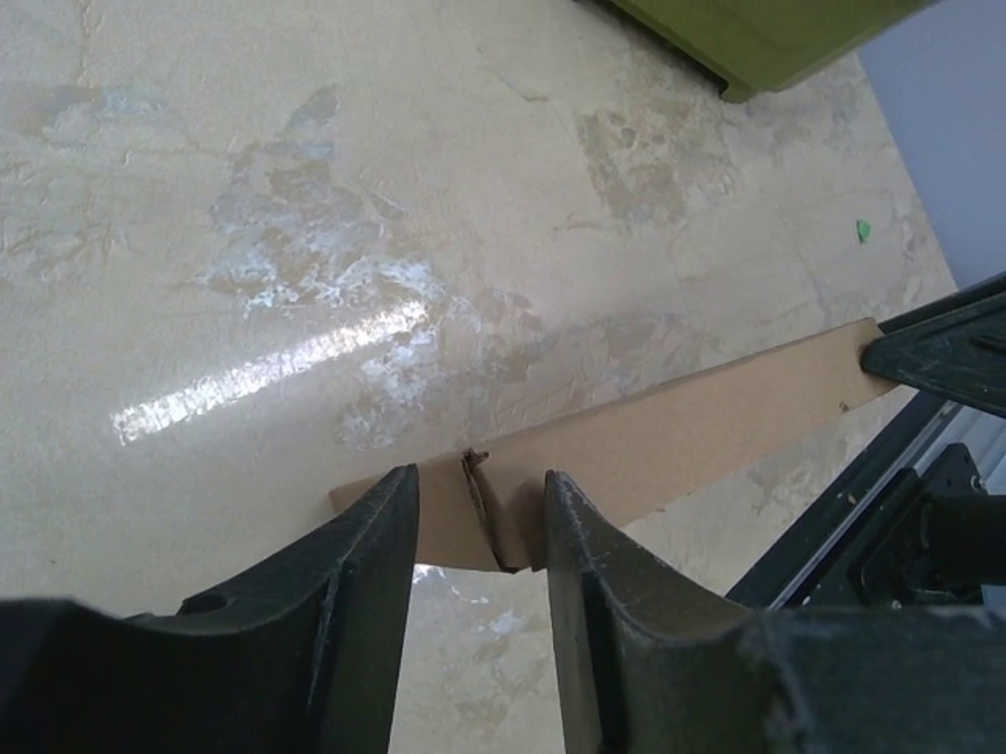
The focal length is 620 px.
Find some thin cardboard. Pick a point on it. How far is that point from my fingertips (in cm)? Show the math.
Where the fingertips would meet: pixel (479, 483), depth ≈ 14.8 cm
Thin cardboard: pixel (640, 451), depth ≈ 17.5 cm
Ahead = object depth - fingertip depth = 17.5 - 14.8 = 2.7 cm
Right of the fingertips ≈ 4.5 cm
Down from the fingertips ≈ -0.5 cm
Distance = √(ahead² + right² + down²) = √(2.7² + 4.5² + (-0.5)²) = 5.3 cm
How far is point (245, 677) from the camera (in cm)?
5.1
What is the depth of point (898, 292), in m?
0.53
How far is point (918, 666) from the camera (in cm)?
3.2
